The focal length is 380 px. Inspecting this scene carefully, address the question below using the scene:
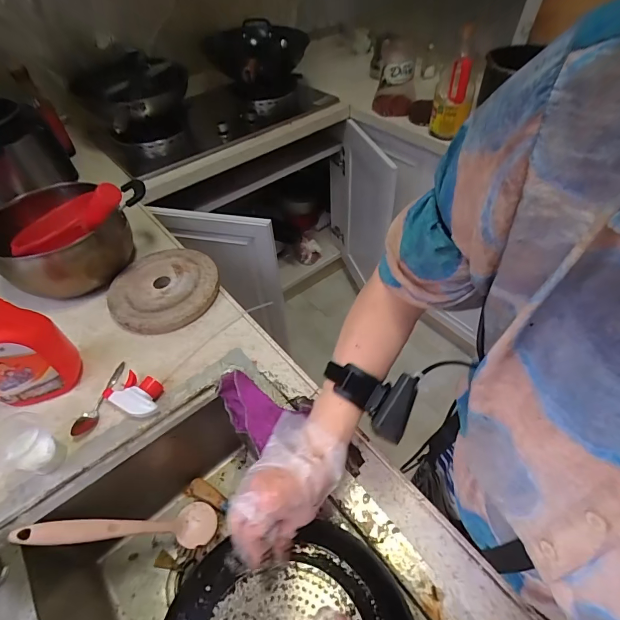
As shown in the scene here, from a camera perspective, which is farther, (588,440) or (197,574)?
(197,574)

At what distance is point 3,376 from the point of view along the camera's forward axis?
1.775 feet

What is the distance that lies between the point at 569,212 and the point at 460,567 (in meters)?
0.401

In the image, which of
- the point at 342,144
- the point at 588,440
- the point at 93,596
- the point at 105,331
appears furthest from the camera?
the point at 342,144

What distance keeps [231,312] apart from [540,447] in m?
0.540

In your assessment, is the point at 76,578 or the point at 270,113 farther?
the point at 270,113

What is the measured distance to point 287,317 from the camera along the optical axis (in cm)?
189.2

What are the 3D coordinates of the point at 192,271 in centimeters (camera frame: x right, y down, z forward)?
(-23.1, -7.5, 74.3)

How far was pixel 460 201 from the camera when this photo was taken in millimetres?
277

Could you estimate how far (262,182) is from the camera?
1.397m

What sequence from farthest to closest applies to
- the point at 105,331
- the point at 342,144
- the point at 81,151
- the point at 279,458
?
the point at 342,144 > the point at 81,151 > the point at 105,331 > the point at 279,458

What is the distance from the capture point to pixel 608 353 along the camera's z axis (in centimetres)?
19.8

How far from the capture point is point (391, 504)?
464 mm

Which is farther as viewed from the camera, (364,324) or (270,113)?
(270,113)

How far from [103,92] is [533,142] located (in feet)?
4.108

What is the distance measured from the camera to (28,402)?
58.5cm

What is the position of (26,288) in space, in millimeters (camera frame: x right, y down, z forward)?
(-532, -41, 708)

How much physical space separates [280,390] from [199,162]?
0.885 metres

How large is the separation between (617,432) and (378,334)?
8.91 inches

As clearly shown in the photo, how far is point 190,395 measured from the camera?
58.7cm

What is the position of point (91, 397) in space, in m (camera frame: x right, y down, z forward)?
(-0.342, 0.137, 0.591)

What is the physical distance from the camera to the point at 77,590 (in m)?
0.549

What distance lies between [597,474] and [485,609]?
0.274 m
